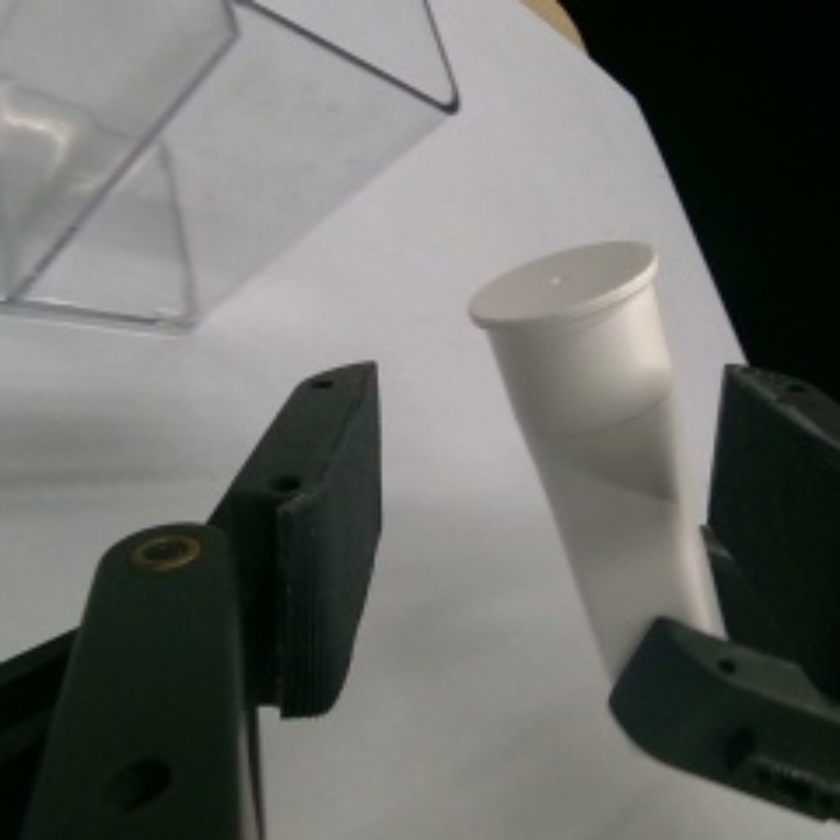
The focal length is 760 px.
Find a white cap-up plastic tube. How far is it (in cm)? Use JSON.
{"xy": [565, 313], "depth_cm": 9.6}
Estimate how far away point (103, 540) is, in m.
0.144
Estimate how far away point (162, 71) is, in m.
0.103
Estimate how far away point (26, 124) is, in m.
0.105
